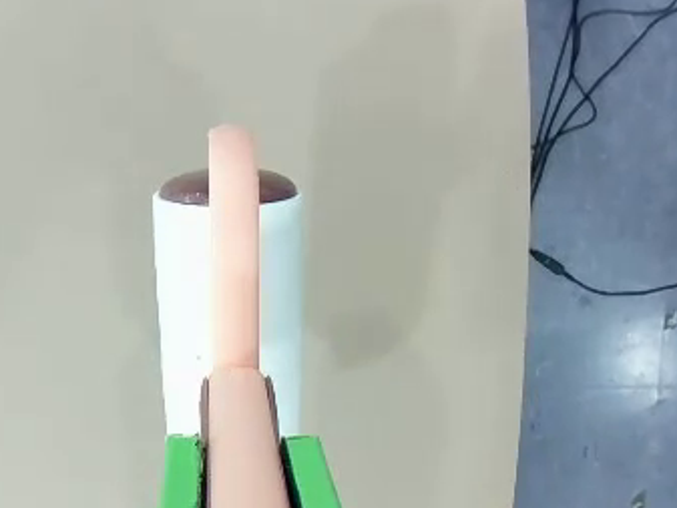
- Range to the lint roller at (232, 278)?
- About 18.0 centimetres
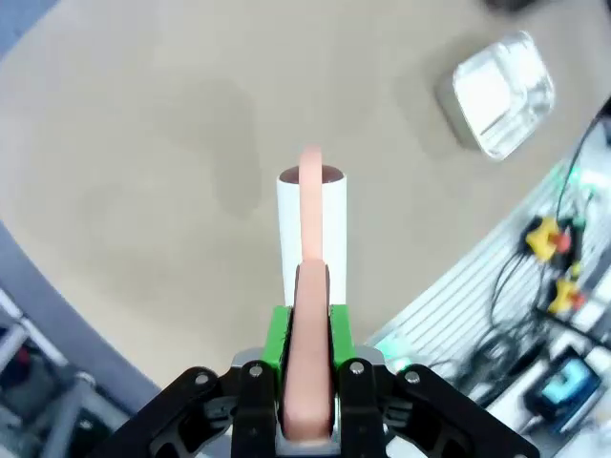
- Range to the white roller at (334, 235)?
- About 21.2 centimetres
